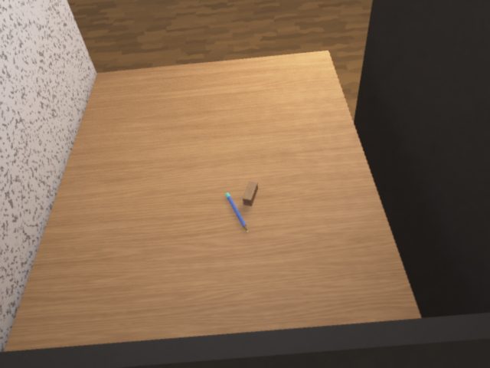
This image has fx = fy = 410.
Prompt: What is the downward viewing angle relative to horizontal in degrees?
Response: 48

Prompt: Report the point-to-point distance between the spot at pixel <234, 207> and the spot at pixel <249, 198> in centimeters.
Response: 4.5

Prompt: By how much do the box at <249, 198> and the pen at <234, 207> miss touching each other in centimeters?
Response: 2.1

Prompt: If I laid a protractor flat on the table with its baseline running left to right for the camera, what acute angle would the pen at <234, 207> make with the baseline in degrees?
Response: 66

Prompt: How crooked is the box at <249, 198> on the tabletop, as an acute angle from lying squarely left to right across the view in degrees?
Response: 73

